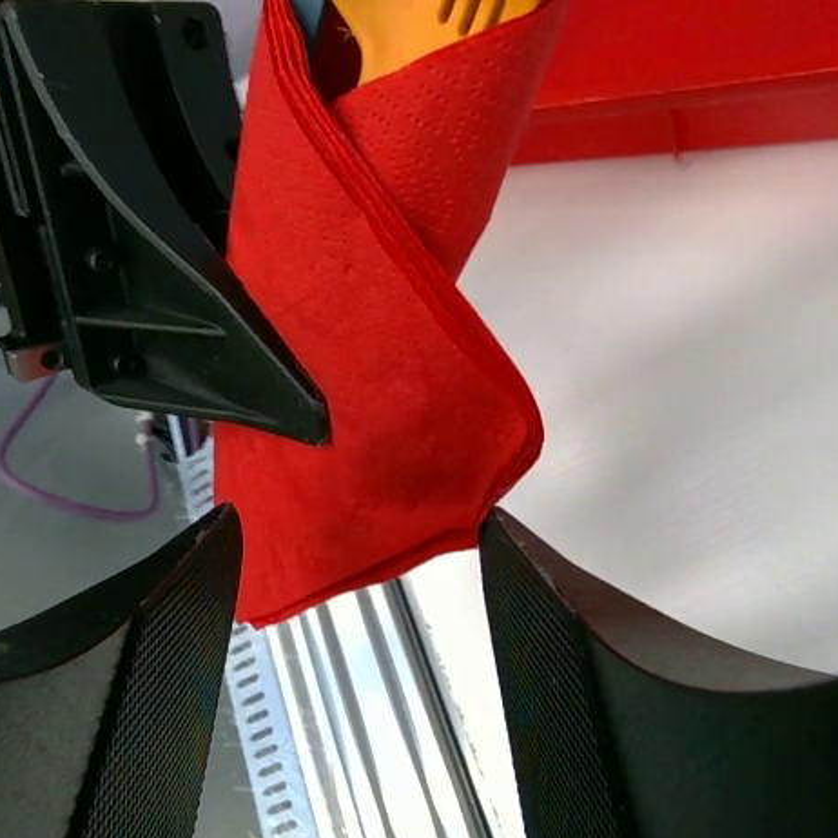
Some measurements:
Prompt: Tell me the along-axis distance from the gripper's tips to the red paper napkin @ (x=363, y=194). No need to be exact.
Response: 4 centimeters

Prompt: Is the red paper napkin on the gripper's line, within 2.9 centimeters? Answer yes or no.
Response: No

